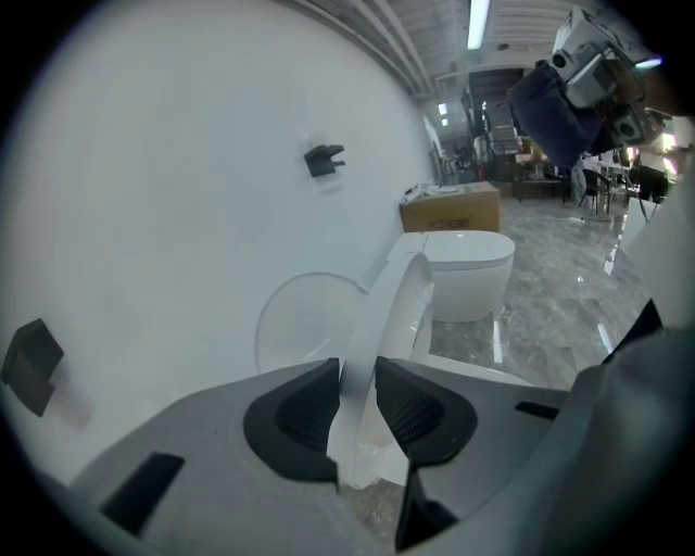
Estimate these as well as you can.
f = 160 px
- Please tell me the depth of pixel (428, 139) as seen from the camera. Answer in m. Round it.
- Somewhere near 3.07 m.
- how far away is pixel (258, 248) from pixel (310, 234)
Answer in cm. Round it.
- Around 22 cm, point to point.
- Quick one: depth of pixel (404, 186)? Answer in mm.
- I'd estimate 1503 mm.
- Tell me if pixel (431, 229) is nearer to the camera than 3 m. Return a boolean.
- true
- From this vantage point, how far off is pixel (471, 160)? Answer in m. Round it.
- I'd estimate 3.30 m.
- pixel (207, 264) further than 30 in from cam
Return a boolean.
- false
